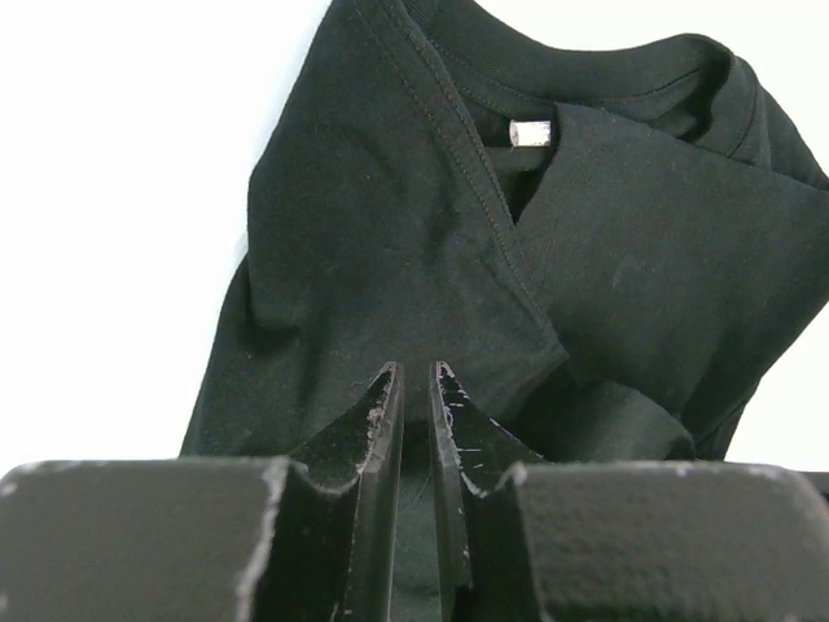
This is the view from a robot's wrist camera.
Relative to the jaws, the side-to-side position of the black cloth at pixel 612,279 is 9.4 cm to the right.
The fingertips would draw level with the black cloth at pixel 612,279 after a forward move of 7.2 cm.
